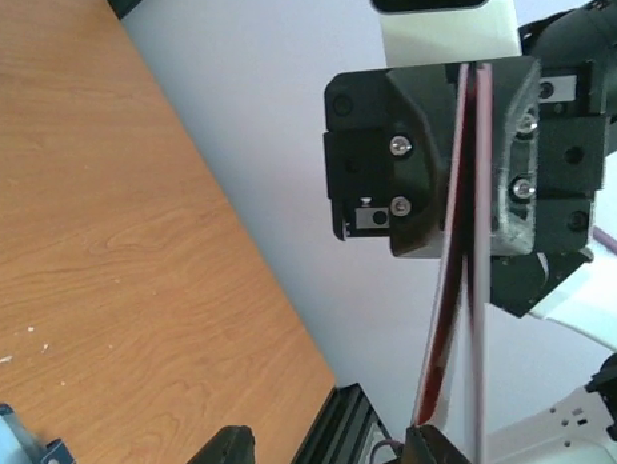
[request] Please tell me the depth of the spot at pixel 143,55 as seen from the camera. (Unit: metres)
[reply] 0.872
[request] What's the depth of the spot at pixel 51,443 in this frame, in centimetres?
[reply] 36.4
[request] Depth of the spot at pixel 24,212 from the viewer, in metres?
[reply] 0.468
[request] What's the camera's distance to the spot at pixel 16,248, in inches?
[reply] 17.3
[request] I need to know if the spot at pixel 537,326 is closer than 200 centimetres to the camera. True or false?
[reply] true
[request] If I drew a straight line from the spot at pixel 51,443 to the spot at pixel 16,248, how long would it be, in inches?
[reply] 6.6
